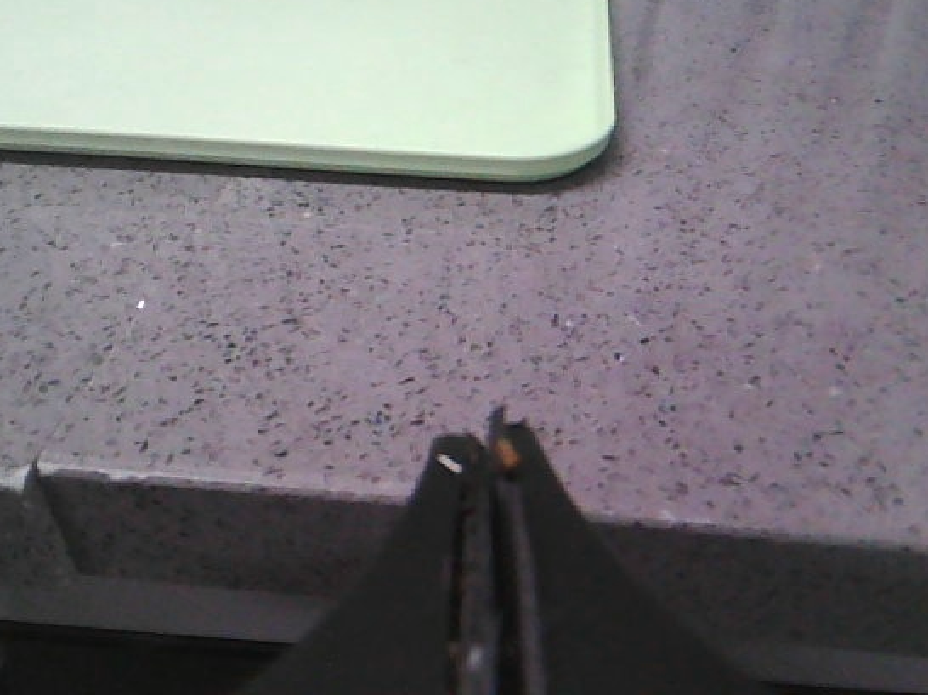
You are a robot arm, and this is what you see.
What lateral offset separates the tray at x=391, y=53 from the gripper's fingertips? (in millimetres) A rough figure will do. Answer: 39 mm to the left
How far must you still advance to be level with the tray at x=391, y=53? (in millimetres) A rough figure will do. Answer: About 274 mm
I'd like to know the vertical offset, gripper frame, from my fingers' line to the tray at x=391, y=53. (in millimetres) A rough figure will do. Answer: 30 mm up
